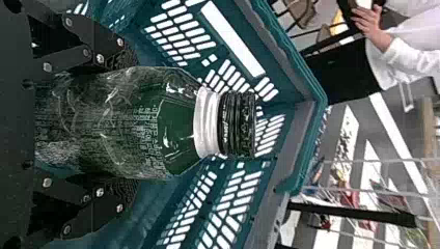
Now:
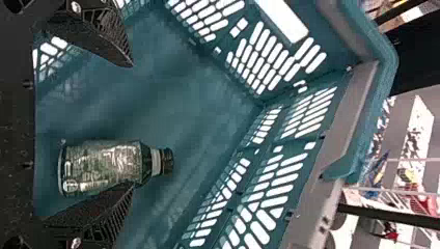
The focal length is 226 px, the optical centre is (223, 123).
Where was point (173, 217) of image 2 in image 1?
[147, 226]
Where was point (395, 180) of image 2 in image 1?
[329, 178]
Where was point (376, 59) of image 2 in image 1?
[314, 99]
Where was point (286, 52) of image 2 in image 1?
[248, 84]
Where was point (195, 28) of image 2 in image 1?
[169, 54]
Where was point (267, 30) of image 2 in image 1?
[233, 66]
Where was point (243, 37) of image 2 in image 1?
[212, 68]
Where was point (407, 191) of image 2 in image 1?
[338, 188]
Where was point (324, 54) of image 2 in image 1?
[276, 90]
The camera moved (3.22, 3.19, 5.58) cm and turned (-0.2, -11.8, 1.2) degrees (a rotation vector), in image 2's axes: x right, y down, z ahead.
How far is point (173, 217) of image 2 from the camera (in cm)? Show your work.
In image 1: (147, 226)
Lens distortion: small
With the camera's turn undone = (147, 226) rotated by (0.2, 11.8, -1.2) degrees = (198, 222)
Disparity in x = 198 - 173 = 25 px
Pixels from centre = 198 - 223 = -25 px
Depth = (focal length × move right - pixels from centre × move ahead) / disparity = (226 × 3.22 - (-25) × 5.58) / 25 = (727.72 - (-139.5)) / 25 = 867.22 / 25 = 34.7 cm
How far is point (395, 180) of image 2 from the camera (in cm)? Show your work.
In image 1: (329, 178)
Lens distortion: small
With the camera's turn undone = (329, 178) rotated by (0.2, 11.8, -1.2) degrees = (394, 181)
Disparity in x = 394 - 395 = -1 px, too small to triangulate
Depth ≈ 151.1 cm
